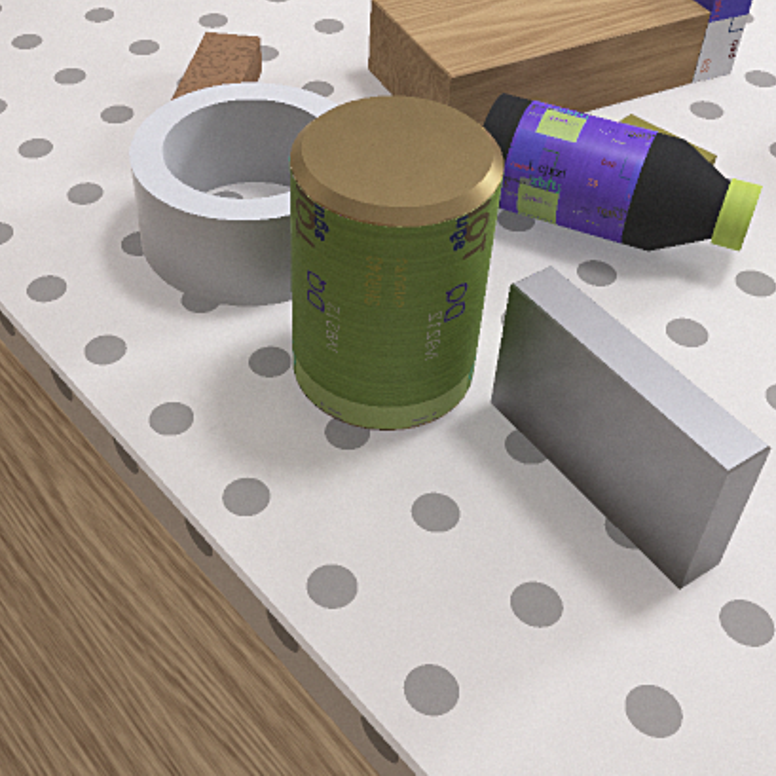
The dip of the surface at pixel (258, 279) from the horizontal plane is 90°.
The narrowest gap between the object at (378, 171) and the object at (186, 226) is 0.7 inches.
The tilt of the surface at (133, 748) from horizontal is 0°.
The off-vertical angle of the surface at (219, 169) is 0°.
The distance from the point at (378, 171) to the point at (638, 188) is 6.3 inches.
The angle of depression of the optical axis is 47°.
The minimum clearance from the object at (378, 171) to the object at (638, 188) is 2.7 inches.
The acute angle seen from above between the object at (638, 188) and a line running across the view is 24°.
